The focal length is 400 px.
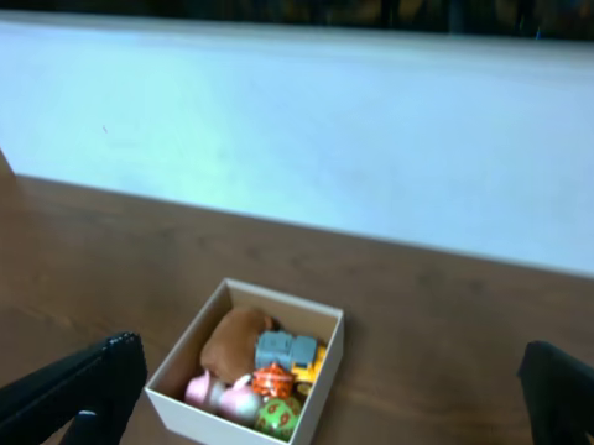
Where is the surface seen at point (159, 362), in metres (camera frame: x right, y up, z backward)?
(-0.207, -0.212, -0.623)

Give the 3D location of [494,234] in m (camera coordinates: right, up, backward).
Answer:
(0.359, -0.021, -0.701)

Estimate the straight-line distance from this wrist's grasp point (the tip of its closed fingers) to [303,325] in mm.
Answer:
509

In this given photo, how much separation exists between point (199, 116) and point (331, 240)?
13.57 inches

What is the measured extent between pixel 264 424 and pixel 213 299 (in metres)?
0.182

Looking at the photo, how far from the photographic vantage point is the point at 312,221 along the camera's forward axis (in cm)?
83.5

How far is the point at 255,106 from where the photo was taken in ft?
2.312

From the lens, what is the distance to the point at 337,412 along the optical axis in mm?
543

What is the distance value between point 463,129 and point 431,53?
125mm

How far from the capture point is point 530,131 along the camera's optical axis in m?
0.567

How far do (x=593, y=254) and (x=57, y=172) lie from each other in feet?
3.847

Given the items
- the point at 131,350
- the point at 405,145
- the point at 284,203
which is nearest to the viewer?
the point at 131,350

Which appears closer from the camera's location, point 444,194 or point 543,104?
point 543,104

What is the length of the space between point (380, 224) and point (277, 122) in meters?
0.274

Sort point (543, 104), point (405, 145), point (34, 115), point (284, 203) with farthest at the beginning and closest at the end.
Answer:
point (34, 115), point (284, 203), point (405, 145), point (543, 104)

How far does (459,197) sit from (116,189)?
77.8 centimetres

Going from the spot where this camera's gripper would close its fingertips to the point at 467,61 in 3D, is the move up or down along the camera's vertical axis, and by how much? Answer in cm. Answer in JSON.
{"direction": "up", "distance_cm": 26.1}

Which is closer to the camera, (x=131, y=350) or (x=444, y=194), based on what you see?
(x=131, y=350)

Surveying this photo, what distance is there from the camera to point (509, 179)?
62.6cm

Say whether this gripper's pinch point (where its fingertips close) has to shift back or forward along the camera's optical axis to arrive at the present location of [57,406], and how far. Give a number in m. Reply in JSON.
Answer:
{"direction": "back", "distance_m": 0.023}

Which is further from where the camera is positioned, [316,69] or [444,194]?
[444,194]

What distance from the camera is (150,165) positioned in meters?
0.892

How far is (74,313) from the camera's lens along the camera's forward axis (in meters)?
0.713

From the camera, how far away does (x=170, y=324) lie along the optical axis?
67.8cm

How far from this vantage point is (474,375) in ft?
1.850

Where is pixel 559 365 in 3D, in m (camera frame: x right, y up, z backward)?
(0.054, -0.029, -0.078)

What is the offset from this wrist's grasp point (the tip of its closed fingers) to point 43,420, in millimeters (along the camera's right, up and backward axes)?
(-49, 2, 26)
